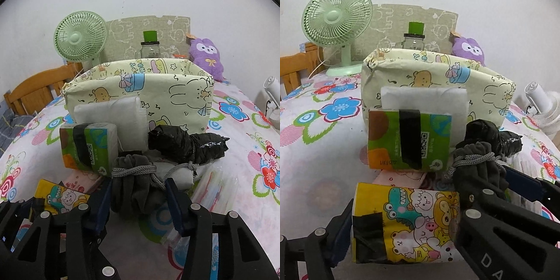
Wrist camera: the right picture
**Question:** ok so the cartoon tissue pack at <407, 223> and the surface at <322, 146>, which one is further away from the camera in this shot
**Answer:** the surface at <322, 146>

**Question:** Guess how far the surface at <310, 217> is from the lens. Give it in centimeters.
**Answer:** 9.8 centimetres

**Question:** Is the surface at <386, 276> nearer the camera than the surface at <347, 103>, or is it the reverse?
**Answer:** the surface at <386, 276>

